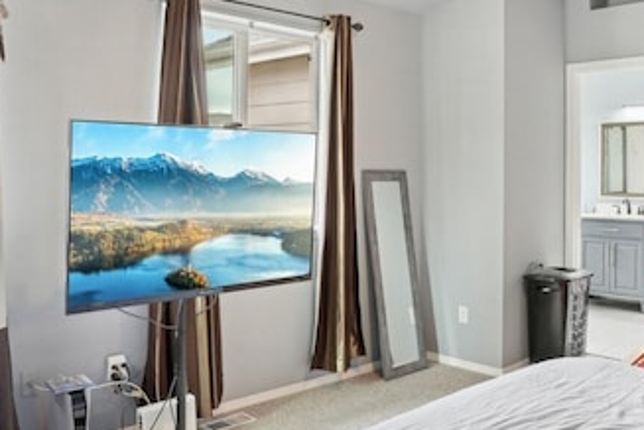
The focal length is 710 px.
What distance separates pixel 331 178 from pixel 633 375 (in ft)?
7.53

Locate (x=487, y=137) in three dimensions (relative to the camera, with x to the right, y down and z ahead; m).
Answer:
(1.09, -0.52, 4.65)

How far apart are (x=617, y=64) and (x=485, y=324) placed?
2.01 metres

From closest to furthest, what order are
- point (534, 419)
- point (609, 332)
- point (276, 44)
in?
point (534, 419)
point (276, 44)
point (609, 332)

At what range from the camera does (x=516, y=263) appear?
4730 mm

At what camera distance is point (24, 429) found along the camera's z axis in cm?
322

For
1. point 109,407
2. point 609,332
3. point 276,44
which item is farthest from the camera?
point 609,332

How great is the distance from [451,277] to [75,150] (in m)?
3.00

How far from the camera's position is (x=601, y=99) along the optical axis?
719cm

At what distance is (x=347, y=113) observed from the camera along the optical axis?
4361mm

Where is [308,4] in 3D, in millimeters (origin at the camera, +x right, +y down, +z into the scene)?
(-84, -1291, 4280)

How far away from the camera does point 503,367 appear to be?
4639 mm

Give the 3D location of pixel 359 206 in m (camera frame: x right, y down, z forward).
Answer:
(0.24, -0.06, 4.60)

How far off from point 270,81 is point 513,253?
193 centimetres

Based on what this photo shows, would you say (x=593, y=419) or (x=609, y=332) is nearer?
(x=593, y=419)

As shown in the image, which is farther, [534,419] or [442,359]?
[442,359]

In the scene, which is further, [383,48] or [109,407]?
[383,48]

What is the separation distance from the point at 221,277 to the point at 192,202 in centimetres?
36

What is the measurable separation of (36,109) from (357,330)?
7.68 feet

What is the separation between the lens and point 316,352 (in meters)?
4.36

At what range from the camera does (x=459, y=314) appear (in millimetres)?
4853

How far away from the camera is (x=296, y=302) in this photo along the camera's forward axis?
431 cm

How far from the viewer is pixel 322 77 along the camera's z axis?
4377 mm
